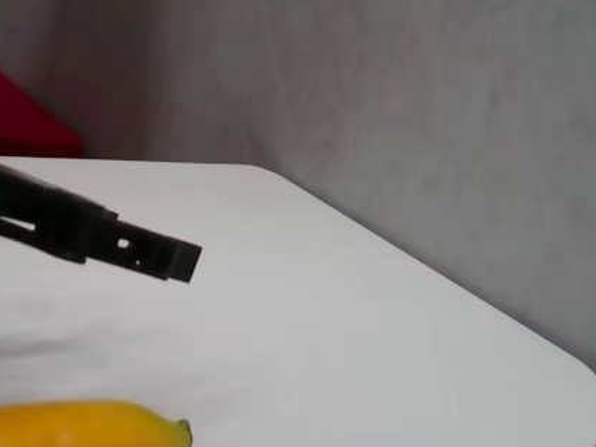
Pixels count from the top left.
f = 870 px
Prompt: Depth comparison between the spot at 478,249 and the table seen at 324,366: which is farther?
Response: The spot at 478,249 is more distant.

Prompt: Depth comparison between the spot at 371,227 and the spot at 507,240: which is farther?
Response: The spot at 371,227 is more distant.

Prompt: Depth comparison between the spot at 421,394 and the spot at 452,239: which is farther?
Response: The spot at 452,239 is more distant.

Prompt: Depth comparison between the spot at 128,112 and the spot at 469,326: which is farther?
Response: The spot at 128,112 is more distant.

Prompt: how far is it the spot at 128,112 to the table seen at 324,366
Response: Approximately 69.7cm.

